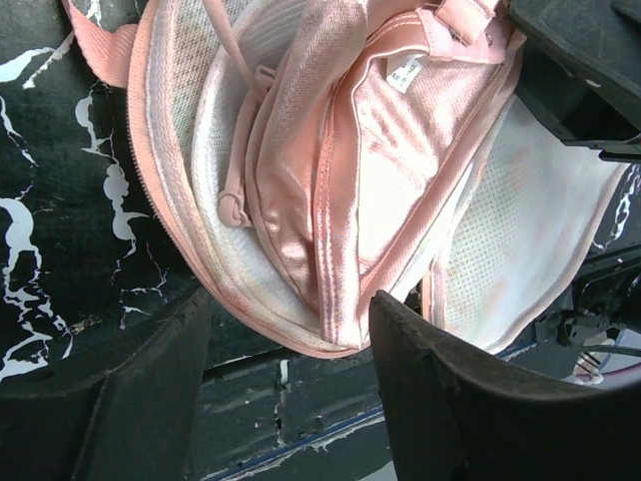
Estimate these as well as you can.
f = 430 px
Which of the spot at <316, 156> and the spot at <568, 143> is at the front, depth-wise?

The spot at <316, 156>.

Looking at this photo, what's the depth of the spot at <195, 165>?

14 cm.

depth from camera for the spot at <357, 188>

16 cm.

